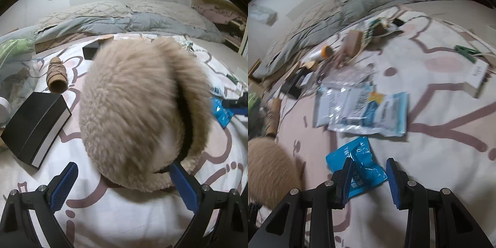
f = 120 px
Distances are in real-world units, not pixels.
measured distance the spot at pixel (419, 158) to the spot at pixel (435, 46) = 19.6 cm
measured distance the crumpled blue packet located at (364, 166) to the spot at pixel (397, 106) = 7.8 cm
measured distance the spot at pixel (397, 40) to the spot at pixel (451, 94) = 18.1 cm
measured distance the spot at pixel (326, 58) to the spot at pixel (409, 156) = 35.1 cm
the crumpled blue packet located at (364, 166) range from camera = 12.3 cm
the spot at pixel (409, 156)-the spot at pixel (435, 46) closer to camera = the spot at pixel (409, 156)
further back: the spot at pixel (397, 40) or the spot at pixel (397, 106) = the spot at pixel (397, 40)
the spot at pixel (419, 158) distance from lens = 11.1 cm
